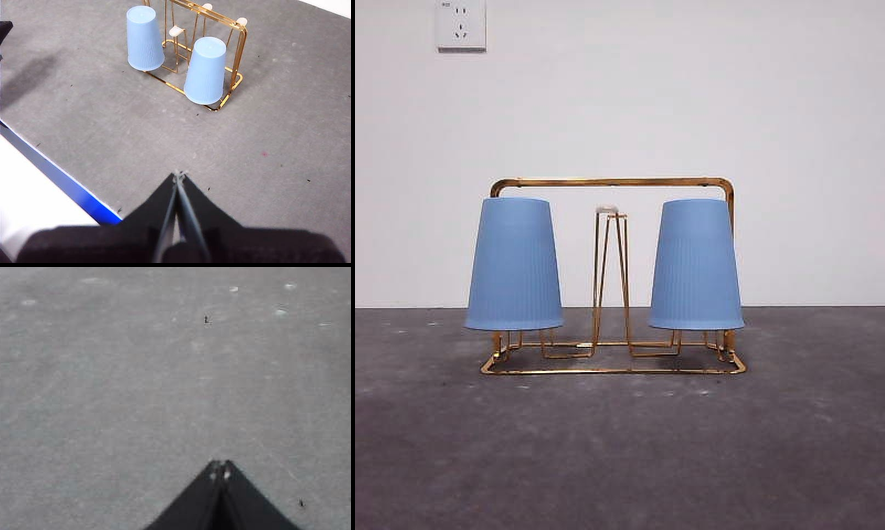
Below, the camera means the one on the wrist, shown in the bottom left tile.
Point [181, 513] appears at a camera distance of 99mm.
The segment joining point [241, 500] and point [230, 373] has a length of 301mm.
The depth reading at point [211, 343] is 446mm.
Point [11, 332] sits 510mm from the camera.
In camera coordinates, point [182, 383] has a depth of 395mm.
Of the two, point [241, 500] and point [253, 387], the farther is point [253, 387].
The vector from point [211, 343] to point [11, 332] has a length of 213mm.
